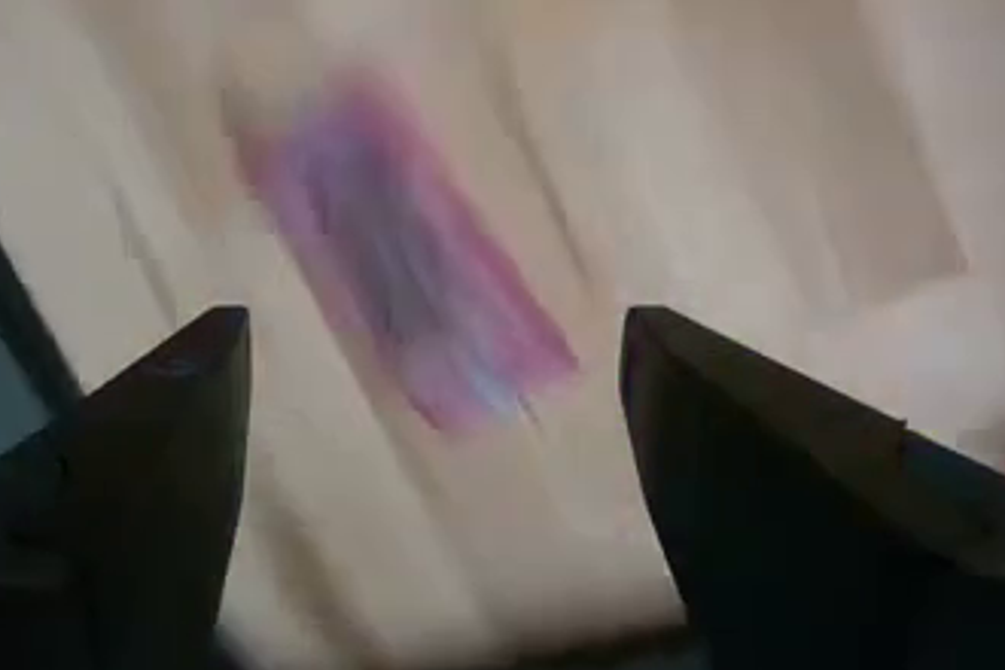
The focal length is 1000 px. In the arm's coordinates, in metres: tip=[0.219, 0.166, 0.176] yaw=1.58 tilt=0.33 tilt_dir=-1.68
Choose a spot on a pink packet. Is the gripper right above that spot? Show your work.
Pink packet: at (403, 260)
Where the gripper would land: (620, 66)
Error right in the picture ≈ -0.060 m
Error up in the picture ≈ -0.064 m
Picture right, in the arm's axes = (cos(yaw), sin(yaw)) = (cos(1.58), sin(1.58)) = (-0.009, 1.000)
Picture up, in the arm's axes = (-sin(yaw), cos(yaw)) = (-1.000, -0.009)
Move = error right × picture right + error up × picture up = -0.060 × (-0.009, 1.000) + (-0.064) × (-1.000, -0.009) = (0.065, -0.059) m
Goal = tip + move = (0.219, 0.166) + (0.065, -0.059) = (0.284, 0.107) m
Distance to move = √(0.065² + (-0.059)²) = 0.088 m
Lined up (within 0.02 m)? 0.088 ≥ 0.02, so no
